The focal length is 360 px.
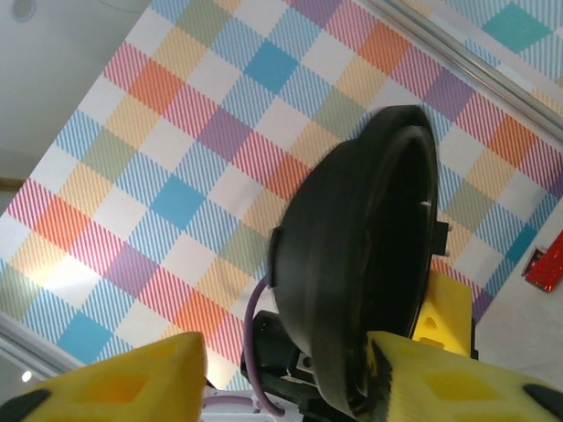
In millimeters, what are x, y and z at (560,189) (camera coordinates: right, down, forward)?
(625, -48, 803)

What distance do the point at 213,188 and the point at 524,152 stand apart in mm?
688

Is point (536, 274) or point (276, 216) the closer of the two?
point (536, 274)

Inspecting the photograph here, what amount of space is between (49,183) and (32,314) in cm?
28.1

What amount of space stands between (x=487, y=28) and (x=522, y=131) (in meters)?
0.25

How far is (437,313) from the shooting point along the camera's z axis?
0.15 metres

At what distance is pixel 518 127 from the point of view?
2.602 feet

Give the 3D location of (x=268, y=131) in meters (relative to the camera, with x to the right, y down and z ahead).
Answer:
(-0.028, -0.168, 0.768)

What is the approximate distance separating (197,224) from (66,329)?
1.174ft

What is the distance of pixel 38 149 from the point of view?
2440mm

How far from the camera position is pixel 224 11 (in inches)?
30.01

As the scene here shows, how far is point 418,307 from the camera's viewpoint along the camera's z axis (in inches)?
6.12

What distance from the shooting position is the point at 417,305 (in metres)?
0.15

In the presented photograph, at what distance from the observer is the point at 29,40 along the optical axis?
185.9 centimetres

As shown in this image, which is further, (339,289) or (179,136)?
(179,136)

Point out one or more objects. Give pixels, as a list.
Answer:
- lid [365,250]

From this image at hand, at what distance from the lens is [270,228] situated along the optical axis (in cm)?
76.8
